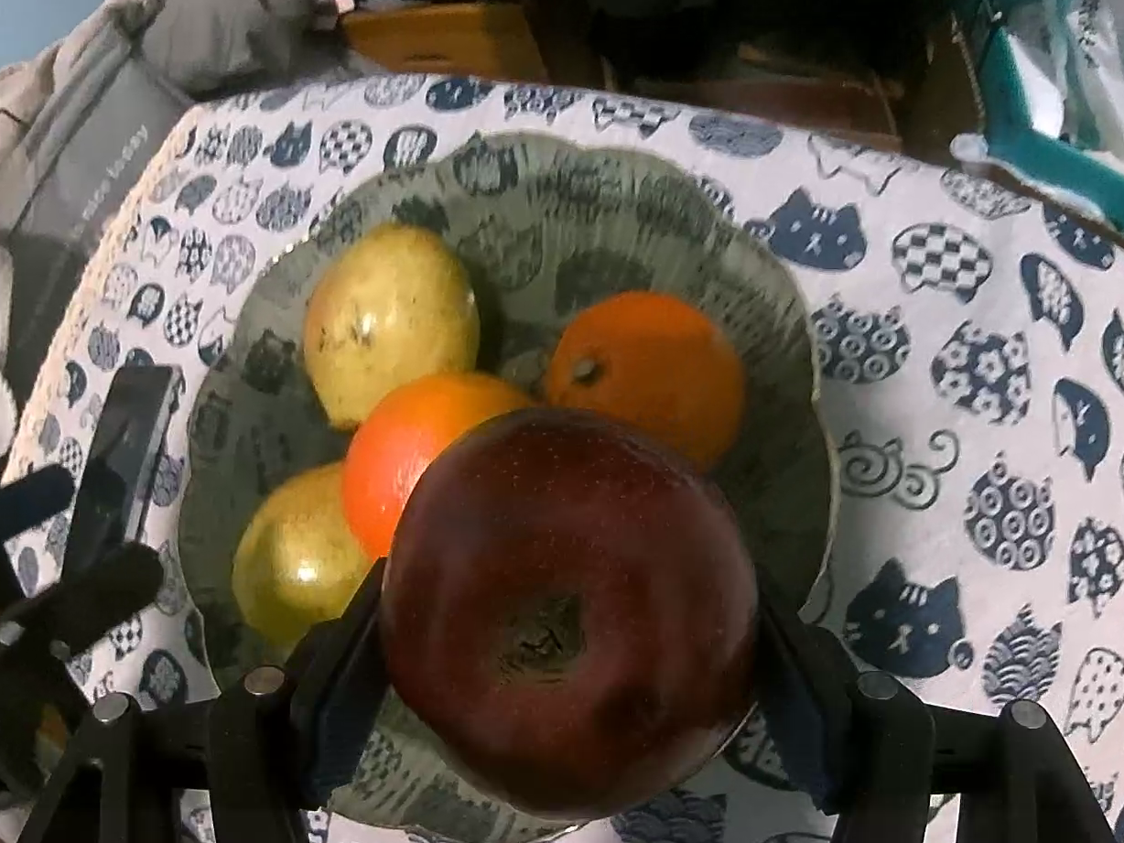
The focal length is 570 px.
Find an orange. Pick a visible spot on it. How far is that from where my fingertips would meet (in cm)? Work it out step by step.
Where the fingertips would meet: pixel (572, 583), depth ≈ 12.9 cm
Orange: pixel (645, 359), depth ≈ 14.9 cm
Forward = object depth − fingertip depth = 14.9 − 12.9 = 2.0 cm
Right of the fingertips ≈ 2.0 cm
Down from the fingertips ≈ -5.5 cm
Distance = √(forward² + right² + down²) = √(2.0² + 2.0² + (-5.5)²) = 6.2 cm
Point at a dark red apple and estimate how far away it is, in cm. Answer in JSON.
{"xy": [569, 610], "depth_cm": 7.9}
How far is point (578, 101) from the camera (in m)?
0.233
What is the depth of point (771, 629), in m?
0.091
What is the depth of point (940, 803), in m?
0.120
